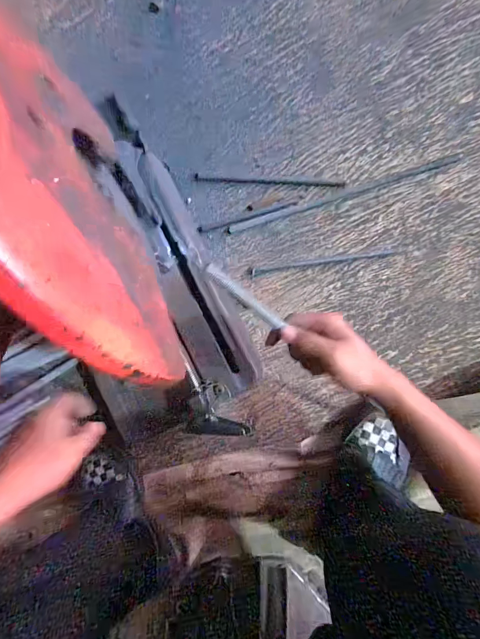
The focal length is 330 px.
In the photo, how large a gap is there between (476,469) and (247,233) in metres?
0.454

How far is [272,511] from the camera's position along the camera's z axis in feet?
1.873

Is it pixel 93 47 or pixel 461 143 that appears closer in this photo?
pixel 461 143

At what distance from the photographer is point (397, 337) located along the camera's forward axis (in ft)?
1.845

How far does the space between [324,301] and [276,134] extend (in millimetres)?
306

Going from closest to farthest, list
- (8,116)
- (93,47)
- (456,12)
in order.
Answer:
(8,116) < (456,12) < (93,47)

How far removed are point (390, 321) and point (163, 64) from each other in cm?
61.0

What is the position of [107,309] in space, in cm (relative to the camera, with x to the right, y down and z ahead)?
(-7.8, -0.6, 19.4)

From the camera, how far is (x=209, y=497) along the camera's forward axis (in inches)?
23.34

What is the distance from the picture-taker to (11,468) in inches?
12.61

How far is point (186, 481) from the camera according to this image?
59.6 cm

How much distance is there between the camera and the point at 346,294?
574 mm

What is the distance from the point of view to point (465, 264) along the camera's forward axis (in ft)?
1.800

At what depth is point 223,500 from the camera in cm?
58.9

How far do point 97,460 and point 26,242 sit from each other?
51.7 centimetres

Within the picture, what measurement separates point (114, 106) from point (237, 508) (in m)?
0.667

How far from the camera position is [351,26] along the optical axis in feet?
1.833

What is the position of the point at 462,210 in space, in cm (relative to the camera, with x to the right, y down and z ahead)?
(37.0, -18.2, 54.6)

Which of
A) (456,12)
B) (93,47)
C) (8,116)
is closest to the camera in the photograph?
(8,116)

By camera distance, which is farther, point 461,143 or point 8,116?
point 461,143

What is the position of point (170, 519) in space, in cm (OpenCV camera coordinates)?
(-12.3, 35.4, 58.1)

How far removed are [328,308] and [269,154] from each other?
29.2 cm
